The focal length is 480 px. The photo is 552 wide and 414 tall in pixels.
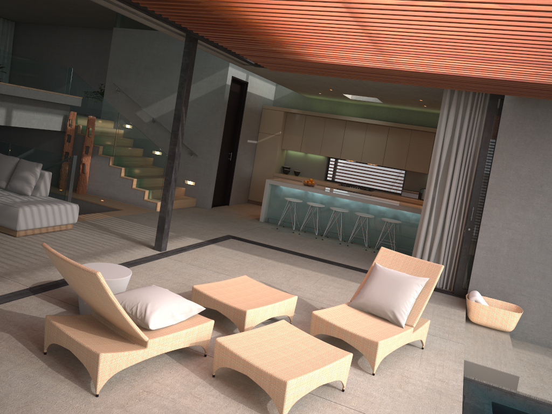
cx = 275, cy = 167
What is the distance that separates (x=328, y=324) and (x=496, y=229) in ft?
10.9

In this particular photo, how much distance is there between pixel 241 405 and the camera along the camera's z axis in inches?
125

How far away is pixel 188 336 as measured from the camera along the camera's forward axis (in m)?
3.56

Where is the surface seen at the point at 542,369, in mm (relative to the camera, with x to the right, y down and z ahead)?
(3005, 2288, 5381)

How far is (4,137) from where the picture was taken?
35.8ft

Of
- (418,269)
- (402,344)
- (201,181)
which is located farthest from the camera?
(201,181)

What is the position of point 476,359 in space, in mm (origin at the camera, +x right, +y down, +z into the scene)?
(2100, 2016, 4995)

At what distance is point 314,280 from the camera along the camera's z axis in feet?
21.0

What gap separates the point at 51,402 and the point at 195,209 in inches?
290

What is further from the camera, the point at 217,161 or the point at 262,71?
the point at 217,161

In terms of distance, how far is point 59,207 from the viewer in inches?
257

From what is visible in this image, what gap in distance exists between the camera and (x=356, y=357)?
4.21 meters

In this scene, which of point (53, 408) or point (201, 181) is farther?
point (201, 181)

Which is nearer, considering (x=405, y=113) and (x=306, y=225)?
(x=306, y=225)

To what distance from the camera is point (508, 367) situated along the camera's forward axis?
193 inches

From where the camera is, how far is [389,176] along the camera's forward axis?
11.8m

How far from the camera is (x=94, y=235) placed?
6.77m

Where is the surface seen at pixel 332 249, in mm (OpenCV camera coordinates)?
(996, 1456, 8426)

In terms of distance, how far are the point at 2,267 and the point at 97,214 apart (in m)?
3.25

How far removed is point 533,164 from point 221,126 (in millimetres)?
6289

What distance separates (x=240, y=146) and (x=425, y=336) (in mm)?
7558

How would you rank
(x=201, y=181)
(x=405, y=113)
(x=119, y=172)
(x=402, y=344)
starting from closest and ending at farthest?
(x=402, y=344) < (x=119, y=172) < (x=201, y=181) < (x=405, y=113)

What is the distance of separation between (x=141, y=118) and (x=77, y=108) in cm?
148
